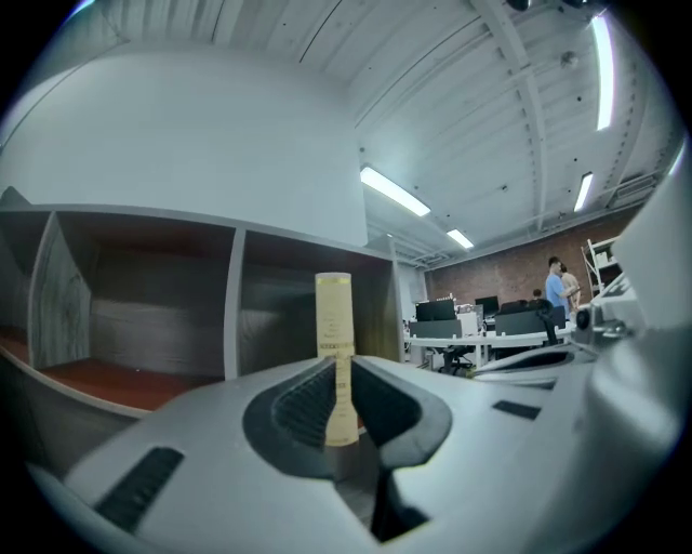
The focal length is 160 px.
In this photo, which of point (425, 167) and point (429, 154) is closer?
point (429, 154)

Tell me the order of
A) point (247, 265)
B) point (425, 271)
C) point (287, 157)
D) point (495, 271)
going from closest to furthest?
point (247, 265), point (287, 157), point (495, 271), point (425, 271)

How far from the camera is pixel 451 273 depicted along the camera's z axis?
14.024 ft

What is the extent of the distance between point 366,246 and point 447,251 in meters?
4.734

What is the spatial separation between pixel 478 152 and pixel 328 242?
94.79 inches

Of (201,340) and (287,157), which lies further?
(287,157)

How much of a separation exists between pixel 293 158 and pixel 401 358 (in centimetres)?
56.3

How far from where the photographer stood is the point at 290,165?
389 mm

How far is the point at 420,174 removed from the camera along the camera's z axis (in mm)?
1804

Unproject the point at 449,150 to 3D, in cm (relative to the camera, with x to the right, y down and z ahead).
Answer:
(117.3, -144.4, 140.1)

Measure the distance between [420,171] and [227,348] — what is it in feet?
7.867

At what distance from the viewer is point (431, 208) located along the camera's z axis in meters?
2.493

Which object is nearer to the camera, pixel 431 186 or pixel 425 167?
pixel 425 167

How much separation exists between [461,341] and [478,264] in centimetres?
328.8

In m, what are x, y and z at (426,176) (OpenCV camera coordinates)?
(1.059, -1.329, 1.832)

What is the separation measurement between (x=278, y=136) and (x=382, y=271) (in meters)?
0.503

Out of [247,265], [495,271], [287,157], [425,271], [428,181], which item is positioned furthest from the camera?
[425,271]

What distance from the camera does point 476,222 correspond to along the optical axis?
2.795 meters

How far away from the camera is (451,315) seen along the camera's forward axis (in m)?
1.912

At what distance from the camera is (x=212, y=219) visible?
148 mm

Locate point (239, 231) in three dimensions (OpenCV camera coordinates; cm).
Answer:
(-12.1, -5.2, 16.2)

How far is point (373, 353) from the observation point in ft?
1.012

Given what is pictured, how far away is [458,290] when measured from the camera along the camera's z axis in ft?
13.283
